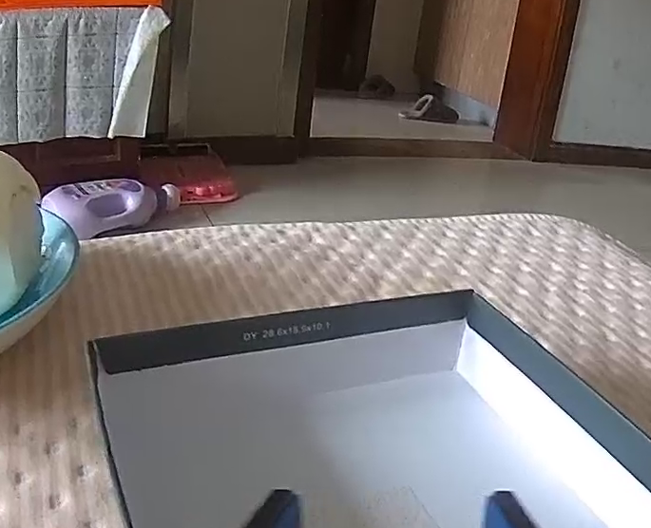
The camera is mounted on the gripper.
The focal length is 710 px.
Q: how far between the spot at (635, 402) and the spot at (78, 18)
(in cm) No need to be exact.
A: 148 centimeters.
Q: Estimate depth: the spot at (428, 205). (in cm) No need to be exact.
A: 210 centimeters.
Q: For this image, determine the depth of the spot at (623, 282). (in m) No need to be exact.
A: 0.46 meters.
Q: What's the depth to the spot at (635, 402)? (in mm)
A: 328 millimeters.
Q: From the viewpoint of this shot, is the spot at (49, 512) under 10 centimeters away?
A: No.
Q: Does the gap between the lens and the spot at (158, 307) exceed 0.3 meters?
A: Yes.
